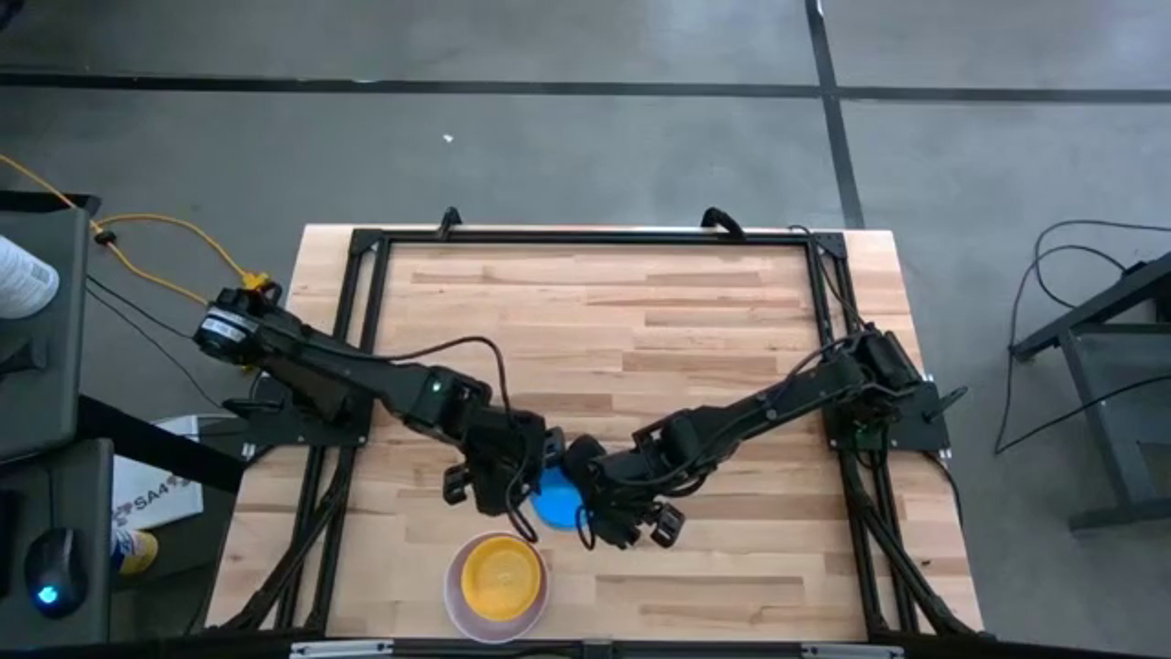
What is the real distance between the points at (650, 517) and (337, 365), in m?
0.449
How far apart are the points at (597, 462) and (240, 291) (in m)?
0.468
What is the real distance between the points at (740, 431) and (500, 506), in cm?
30.4
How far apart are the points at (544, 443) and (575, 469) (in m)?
0.054
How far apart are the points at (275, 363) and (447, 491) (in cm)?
28.2
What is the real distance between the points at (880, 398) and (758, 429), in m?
0.145
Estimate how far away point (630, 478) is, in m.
0.669
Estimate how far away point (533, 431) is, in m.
0.688
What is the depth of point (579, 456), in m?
0.784
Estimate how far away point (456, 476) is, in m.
0.800
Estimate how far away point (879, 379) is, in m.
0.679
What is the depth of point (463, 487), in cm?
78.3
